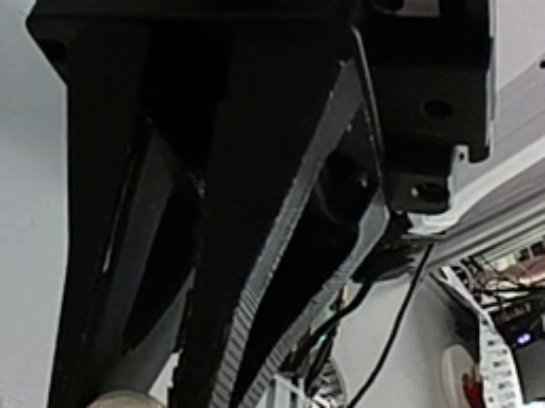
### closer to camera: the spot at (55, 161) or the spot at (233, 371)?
That would be the spot at (233, 371).

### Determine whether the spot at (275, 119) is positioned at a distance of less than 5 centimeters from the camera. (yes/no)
No

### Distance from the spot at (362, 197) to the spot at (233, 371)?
Roughly 5 centimeters in a straight line.

